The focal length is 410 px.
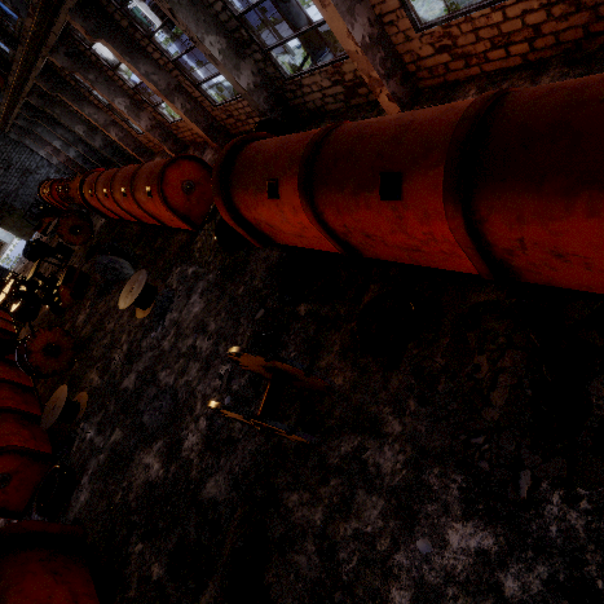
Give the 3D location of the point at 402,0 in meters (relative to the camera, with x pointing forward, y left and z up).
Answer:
(8.24, -1.93, 5.85)

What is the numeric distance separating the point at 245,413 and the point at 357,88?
908 cm

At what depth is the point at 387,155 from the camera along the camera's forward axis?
6134 millimetres

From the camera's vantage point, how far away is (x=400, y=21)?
28.3ft

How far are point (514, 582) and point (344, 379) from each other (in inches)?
140

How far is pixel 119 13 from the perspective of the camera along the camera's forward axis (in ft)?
42.6

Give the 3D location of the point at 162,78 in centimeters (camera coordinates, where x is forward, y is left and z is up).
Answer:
(1466, 507, 804)

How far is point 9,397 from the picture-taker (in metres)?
15.3

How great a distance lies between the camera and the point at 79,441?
1257 centimetres

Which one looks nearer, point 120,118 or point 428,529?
point 428,529

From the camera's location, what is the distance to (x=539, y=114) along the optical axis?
4677 millimetres

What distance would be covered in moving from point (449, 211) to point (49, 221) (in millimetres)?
37118

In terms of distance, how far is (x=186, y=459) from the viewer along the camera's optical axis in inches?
361

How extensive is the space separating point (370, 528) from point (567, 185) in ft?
16.0

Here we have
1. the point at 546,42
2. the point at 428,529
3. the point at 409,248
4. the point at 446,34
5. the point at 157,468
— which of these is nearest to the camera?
the point at 428,529

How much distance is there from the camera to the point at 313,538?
6252 millimetres

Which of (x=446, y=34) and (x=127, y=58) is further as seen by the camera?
(x=127, y=58)

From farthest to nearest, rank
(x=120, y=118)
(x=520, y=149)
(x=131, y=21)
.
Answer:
(x=120, y=118)
(x=131, y=21)
(x=520, y=149)

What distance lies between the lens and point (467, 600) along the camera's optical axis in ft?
15.6

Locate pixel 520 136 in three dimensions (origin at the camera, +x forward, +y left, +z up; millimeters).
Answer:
(4754, -2390, 1822)

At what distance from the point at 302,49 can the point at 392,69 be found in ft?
33.3

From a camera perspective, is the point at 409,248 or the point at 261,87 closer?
the point at 409,248

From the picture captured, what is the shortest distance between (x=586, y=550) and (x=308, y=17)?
1275 centimetres
